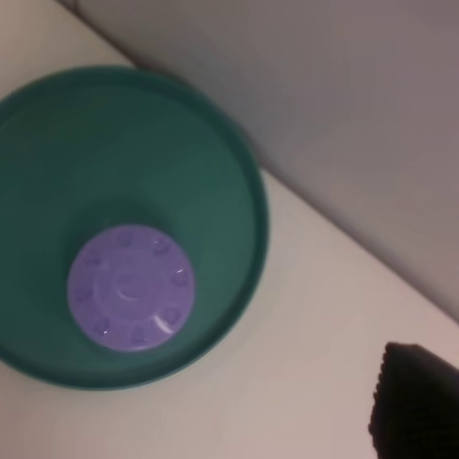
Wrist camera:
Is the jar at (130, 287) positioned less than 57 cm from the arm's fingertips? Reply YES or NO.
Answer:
YES
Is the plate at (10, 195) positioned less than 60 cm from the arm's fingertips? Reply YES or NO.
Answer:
YES
